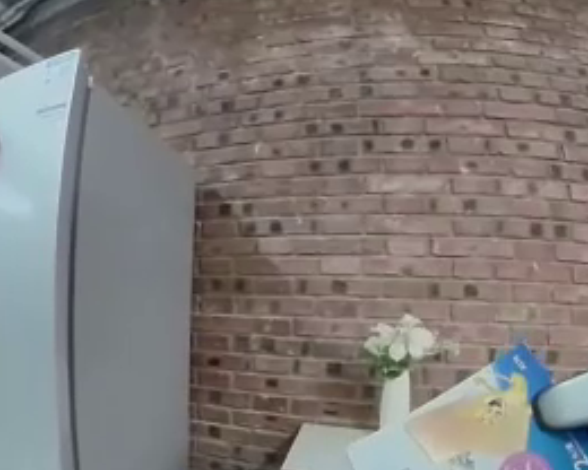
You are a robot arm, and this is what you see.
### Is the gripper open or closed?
It can't be determined, because the gripper's fingers aren't clearly visible in the photo.

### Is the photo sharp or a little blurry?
The photo is a little blurry, with soft detail.

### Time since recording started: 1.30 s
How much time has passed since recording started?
1.30 s

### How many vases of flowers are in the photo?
There is one vase of flowers.

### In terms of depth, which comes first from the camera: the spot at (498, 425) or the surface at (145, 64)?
The spot at (498, 425)

